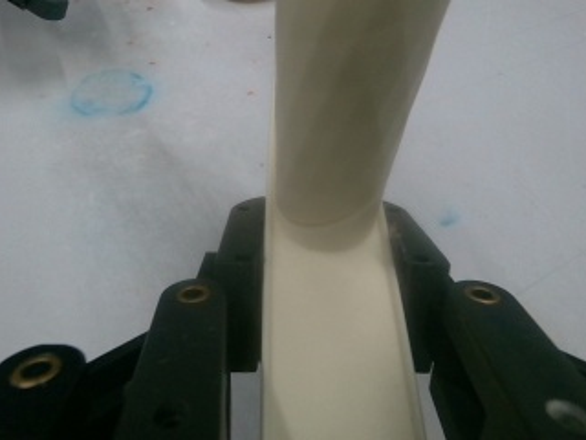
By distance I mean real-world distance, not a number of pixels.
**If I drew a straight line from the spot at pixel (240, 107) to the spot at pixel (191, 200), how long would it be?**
around 0.074 m

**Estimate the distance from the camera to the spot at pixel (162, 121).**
around 0.231 m

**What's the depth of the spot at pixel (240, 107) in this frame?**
around 0.241 m

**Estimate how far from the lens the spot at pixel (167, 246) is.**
around 0.185 m

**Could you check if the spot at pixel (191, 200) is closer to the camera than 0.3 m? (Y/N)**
Y

